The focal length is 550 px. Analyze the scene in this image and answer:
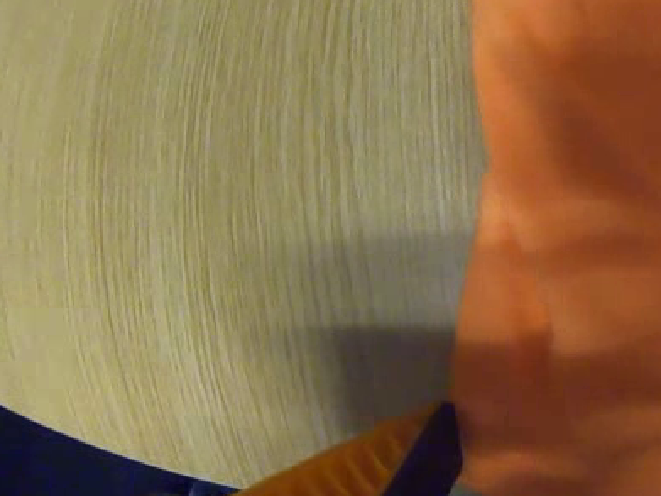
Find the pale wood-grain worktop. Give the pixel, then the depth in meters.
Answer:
(218, 85), 0.181 meters

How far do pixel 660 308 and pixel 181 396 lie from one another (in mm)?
166

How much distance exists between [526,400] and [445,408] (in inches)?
0.90

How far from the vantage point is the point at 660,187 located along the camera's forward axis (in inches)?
4.39

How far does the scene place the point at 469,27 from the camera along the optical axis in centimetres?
13.9

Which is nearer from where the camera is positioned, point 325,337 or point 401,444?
point 401,444

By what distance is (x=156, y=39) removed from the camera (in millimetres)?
200

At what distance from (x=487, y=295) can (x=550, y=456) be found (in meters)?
0.055

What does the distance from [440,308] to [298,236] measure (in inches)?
1.94

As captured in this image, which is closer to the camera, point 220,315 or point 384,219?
point 384,219

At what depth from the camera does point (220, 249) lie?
0.179 meters

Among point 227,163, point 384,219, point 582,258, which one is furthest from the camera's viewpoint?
point 227,163

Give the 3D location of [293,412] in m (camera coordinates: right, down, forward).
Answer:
(-0.016, 0.058, 0.168)

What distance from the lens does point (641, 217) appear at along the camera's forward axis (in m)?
0.114

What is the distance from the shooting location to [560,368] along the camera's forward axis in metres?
0.128

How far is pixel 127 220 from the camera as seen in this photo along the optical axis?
202mm

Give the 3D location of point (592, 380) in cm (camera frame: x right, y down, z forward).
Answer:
(6.4, 4.1, 12.4)

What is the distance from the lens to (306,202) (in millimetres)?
162
